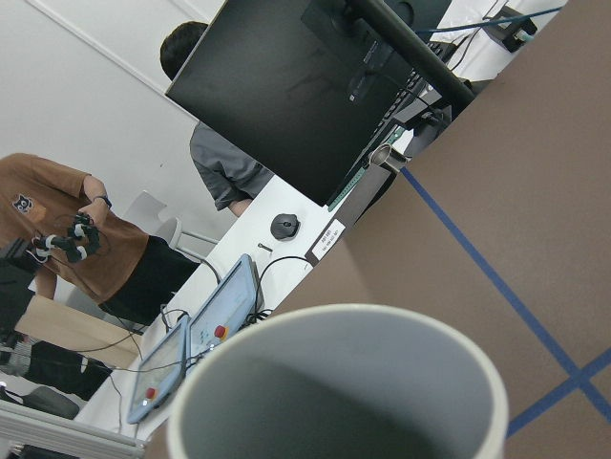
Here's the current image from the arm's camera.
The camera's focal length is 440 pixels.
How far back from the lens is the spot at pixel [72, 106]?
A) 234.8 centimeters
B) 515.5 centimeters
A
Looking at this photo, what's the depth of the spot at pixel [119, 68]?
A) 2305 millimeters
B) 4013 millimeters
A
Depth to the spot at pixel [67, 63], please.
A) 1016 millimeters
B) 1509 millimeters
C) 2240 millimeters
C
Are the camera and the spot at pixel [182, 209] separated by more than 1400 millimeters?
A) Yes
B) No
A
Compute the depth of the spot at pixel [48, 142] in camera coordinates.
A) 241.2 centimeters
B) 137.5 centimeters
A
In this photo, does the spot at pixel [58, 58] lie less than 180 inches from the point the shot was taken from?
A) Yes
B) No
A
